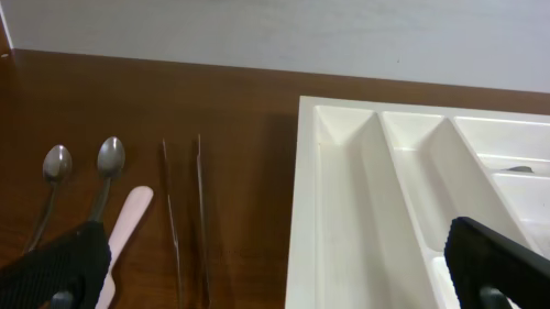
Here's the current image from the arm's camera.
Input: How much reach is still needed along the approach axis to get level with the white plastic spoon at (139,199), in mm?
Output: 192mm
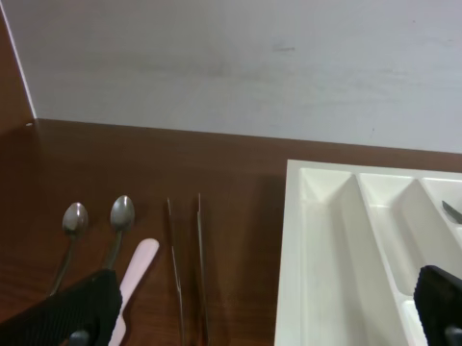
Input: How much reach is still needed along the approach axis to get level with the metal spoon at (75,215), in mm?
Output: 232mm
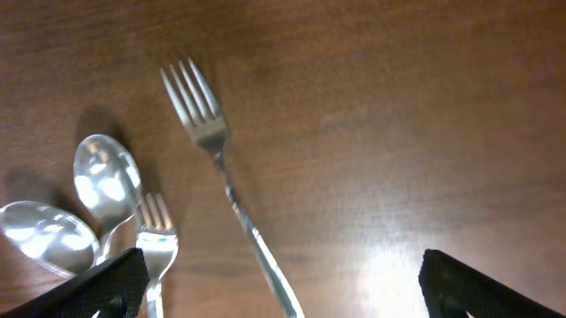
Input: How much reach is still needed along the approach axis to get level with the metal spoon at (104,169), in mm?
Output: 89mm
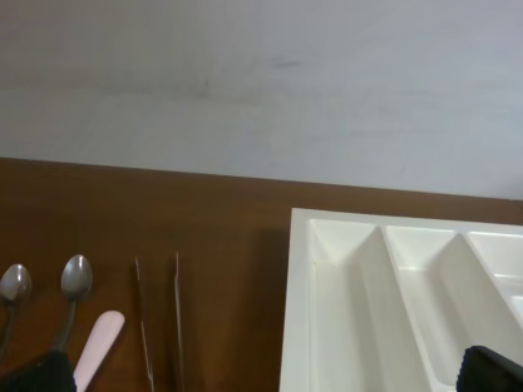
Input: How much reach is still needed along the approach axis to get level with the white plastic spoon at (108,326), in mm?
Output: 192mm
